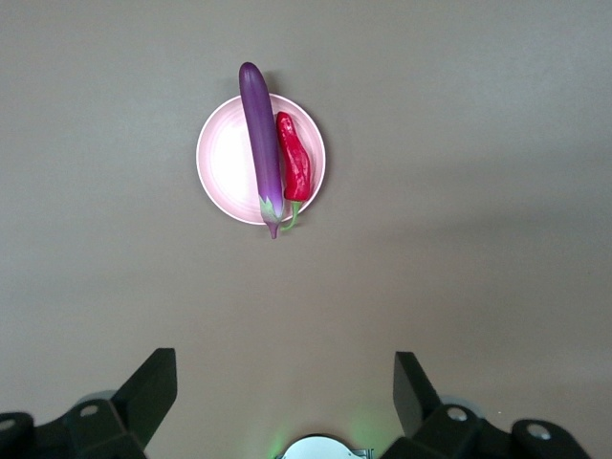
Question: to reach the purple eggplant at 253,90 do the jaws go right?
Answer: No.

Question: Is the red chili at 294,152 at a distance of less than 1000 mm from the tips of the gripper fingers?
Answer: Yes.

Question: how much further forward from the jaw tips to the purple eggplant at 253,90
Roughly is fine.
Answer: Close to 36 cm.

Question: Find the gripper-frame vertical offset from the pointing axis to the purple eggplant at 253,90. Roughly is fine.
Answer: Go 23 cm up.

